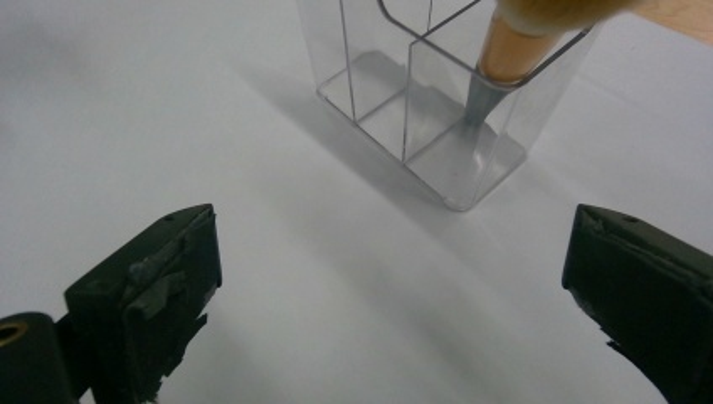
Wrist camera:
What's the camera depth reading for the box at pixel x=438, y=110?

Roughly 15 cm.

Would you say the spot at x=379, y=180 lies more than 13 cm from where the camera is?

Yes.

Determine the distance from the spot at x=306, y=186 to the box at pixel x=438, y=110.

Roughly 9 cm.

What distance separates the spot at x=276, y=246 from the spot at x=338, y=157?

Roughly 6 cm.

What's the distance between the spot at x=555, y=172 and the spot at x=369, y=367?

Roughly 14 cm.

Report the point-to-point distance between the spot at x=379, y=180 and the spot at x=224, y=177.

Roughly 9 cm.

